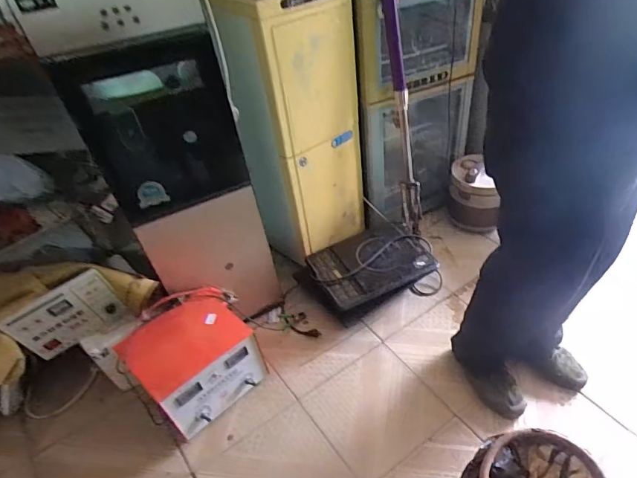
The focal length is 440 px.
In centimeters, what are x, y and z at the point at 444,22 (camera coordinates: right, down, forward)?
(38.0, -63.2, 130.8)

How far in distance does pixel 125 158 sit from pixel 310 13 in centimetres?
54.7

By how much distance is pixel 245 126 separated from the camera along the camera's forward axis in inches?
42.69

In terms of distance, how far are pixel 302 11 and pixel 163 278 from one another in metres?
0.721

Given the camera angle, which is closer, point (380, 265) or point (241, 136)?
point (241, 136)

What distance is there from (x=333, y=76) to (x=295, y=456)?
3.245ft

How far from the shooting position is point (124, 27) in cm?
82.5

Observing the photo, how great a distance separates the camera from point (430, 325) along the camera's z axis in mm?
1313

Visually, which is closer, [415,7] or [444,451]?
[444,451]

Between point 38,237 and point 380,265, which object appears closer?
point 38,237

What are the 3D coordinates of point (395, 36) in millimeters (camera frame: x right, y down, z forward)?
(217, -544, 1215)

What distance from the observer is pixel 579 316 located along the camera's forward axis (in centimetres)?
126.0

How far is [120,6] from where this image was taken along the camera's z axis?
817 mm

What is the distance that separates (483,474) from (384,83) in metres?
1.055

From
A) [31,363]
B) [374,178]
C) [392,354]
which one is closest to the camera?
[31,363]

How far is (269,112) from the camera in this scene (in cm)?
112.1

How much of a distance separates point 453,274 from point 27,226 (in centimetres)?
123.3

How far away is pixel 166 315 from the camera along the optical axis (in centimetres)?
112.6

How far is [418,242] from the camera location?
4.729 feet

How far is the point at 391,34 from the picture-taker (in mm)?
1216

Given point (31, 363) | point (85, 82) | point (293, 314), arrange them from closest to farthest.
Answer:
point (85, 82) < point (31, 363) < point (293, 314)

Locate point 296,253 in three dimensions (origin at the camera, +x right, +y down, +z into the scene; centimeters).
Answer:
(-6.4, 5.5, 145.9)

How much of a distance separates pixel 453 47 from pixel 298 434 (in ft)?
3.992
